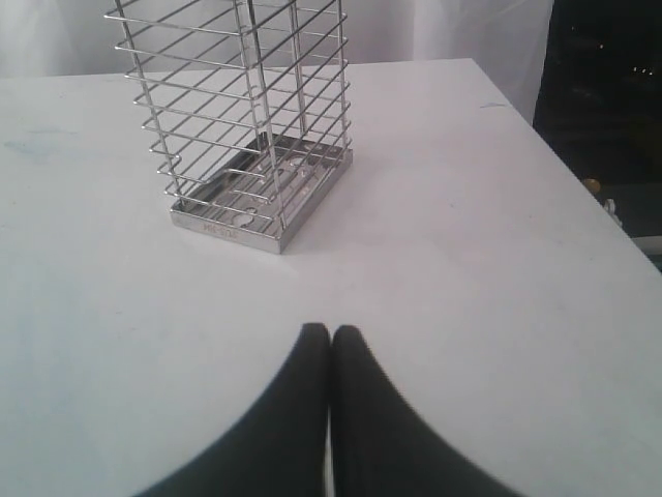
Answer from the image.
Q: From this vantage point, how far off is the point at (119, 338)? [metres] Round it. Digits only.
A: 0.33
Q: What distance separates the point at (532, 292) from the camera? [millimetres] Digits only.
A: 349
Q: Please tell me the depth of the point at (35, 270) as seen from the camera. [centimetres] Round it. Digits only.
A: 39
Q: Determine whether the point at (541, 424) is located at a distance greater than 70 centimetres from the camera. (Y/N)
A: N
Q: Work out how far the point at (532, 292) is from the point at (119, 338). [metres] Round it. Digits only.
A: 0.28
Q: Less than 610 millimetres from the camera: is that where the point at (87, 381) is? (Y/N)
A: Y
